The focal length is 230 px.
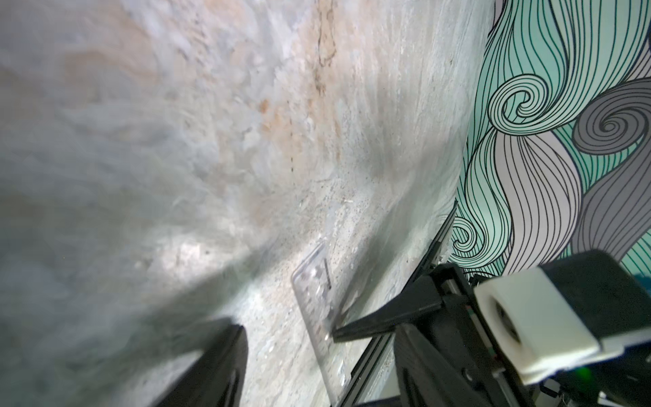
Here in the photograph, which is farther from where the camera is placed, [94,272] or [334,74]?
[334,74]

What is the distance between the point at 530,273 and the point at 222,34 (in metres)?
0.14

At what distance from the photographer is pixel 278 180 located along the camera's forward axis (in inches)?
3.89

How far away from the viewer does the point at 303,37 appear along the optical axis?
9.4 cm

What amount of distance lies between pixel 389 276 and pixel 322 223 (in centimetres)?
16.6

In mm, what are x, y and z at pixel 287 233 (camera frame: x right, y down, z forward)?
(-16, 12, 110)

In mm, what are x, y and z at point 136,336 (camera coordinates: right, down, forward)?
(-55, 36, 68)

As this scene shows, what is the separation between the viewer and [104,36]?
0.05 m

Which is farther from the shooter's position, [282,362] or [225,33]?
[282,362]

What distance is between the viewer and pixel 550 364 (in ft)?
0.27

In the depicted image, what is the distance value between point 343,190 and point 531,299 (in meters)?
0.10

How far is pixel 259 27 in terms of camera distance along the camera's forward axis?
0.08 metres

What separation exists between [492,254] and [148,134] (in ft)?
2.55

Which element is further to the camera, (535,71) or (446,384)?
(535,71)

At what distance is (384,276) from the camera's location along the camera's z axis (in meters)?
0.25

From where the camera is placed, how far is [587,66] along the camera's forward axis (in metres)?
0.43

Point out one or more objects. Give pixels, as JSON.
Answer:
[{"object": "clear ruler", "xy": [314, 292]}]

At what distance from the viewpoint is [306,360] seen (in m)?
0.15
